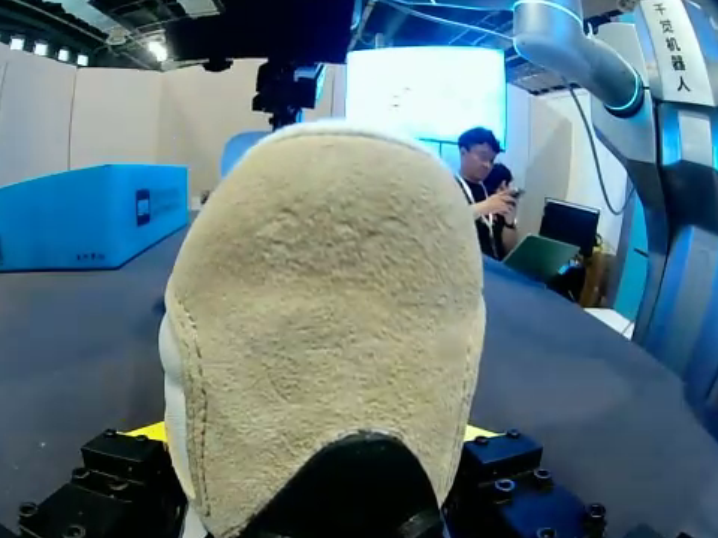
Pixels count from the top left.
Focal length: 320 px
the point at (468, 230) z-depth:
0.068 m
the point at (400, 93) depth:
1.799 m
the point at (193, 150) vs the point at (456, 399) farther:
the point at (193, 150)
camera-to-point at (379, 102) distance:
1.874 m
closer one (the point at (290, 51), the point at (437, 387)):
the point at (437, 387)
